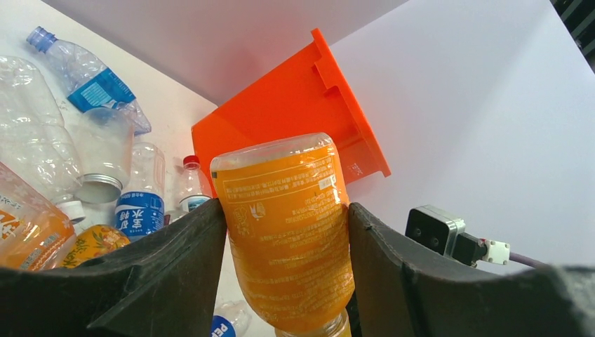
- What distance is there between pixel (523, 48) and pixel (330, 177)? Give it in centimeters.
- roughly 89.8cm
- What depth does the camera see pixel (555, 213) at? Give it in centimeters.
- 68.3cm, roughly.
- Could you figure out which of pixel (137, 96) and pixel (540, 161) is farther away?
- The farther one is pixel (540, 161).
- Please report the distance between the lens and pixel (100, 142). Give it in centimeters.
- I'd say 40.7cm.
